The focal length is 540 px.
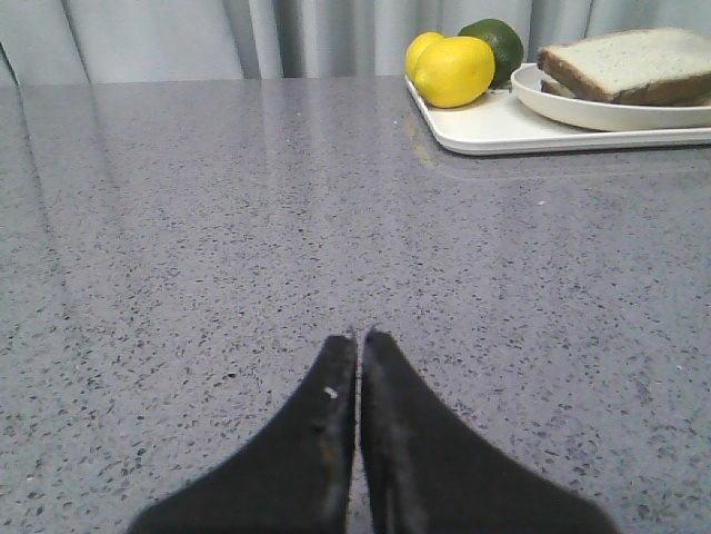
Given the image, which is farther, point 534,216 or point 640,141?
point 640,141

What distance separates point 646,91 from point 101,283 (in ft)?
1.31

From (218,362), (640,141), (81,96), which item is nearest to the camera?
(218,362)

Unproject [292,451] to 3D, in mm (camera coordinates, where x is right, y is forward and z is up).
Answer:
(-9, 74, -28)

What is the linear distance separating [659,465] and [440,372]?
0.245 feet

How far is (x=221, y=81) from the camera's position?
0.67 m

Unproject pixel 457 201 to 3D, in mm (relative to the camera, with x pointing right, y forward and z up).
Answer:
(62, 337, 25)

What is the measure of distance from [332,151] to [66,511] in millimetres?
318

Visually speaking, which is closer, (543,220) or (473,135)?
(543,220)

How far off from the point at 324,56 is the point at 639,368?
561 millimetres

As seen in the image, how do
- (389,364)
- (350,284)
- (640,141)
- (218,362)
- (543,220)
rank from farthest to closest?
(640,141), (543,220), (350,284), (218,362), (389,364)

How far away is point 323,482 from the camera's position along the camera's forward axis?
67mm

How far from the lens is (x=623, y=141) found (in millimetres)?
406

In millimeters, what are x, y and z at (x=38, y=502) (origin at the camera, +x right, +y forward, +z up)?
(-96, 165, -78)

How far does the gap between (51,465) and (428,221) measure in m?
0.21

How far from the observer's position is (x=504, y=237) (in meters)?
0.29

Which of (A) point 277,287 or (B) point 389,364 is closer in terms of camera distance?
(B) point 389,364

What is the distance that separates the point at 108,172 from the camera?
409 millimetres

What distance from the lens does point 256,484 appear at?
0.215ft

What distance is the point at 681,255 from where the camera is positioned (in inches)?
10.58

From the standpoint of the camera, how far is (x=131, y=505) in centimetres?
16.3

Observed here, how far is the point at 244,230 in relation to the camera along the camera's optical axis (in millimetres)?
318

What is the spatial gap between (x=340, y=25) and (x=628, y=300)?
0.53 meters
